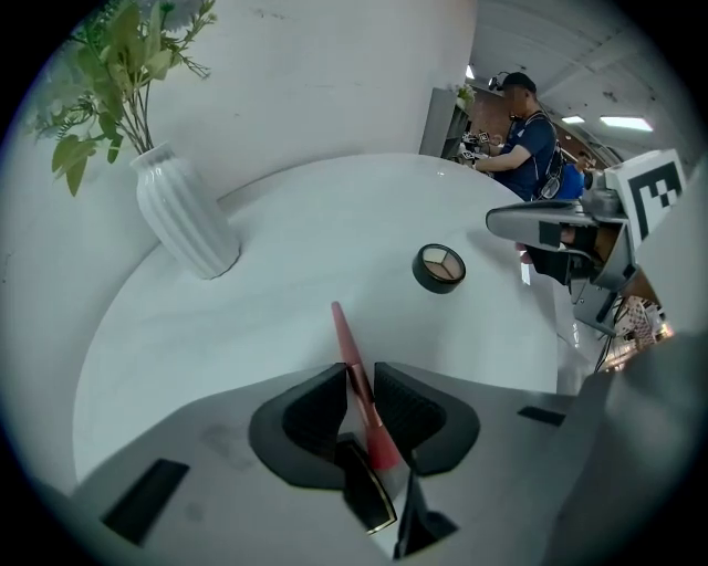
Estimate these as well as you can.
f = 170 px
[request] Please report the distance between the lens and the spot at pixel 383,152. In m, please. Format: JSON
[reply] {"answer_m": 0.546}
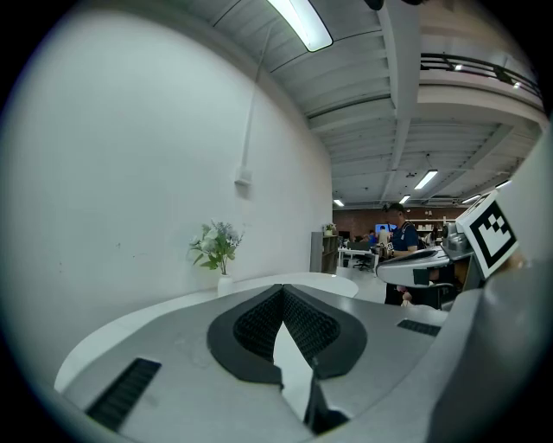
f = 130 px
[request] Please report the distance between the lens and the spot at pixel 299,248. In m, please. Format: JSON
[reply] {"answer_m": 1.219}
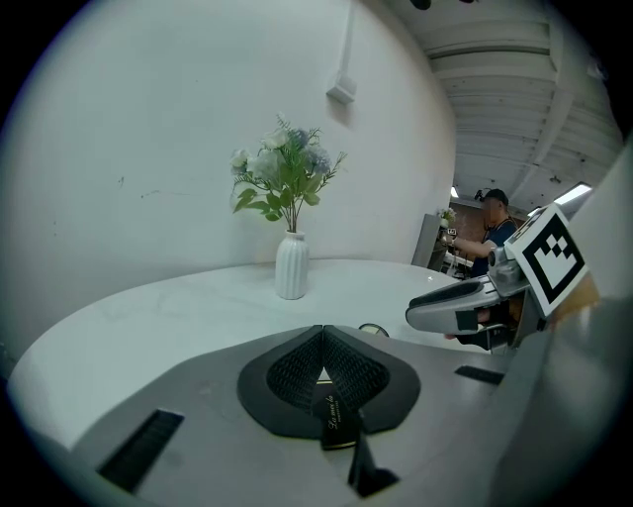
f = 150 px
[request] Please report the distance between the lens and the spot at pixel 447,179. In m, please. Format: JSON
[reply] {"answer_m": 1.182}
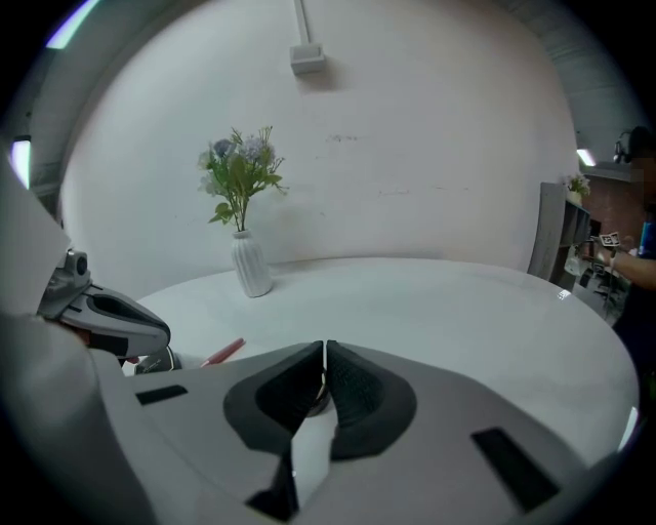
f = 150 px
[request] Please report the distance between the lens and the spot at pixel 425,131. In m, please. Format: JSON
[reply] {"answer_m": 0.299}
